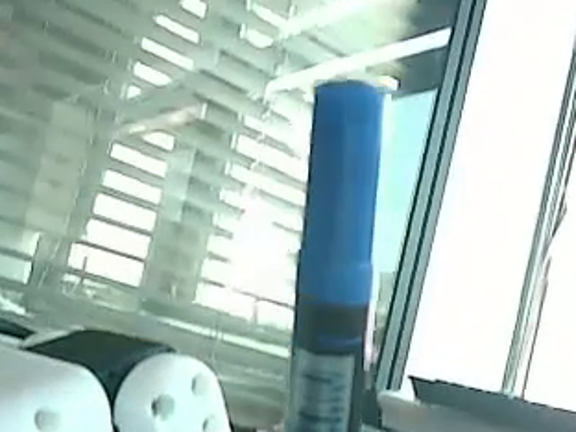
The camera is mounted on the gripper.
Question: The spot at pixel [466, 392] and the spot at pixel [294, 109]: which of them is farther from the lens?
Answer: spot at pixel [294, 109]

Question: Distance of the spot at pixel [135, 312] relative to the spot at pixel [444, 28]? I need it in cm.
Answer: 43.2

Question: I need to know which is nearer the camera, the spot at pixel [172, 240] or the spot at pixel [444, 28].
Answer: spot at pixel [172, 240]

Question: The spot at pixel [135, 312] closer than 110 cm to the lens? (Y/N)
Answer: Y

